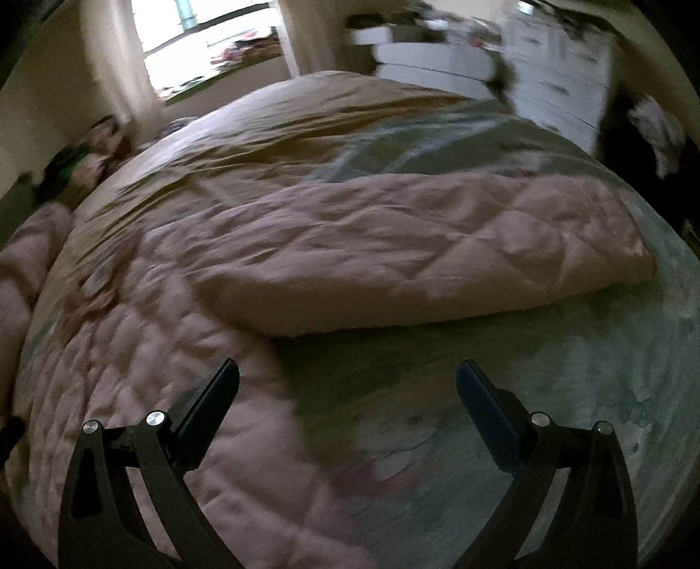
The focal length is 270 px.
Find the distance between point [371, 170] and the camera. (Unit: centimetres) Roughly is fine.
27 cm
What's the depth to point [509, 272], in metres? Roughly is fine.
0.15 m
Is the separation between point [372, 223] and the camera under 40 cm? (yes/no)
yes
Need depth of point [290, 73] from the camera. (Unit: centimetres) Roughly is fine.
180 cm
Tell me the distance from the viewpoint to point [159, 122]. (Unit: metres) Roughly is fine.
1.51 m
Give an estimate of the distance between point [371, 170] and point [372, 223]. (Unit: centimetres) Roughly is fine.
12 cm
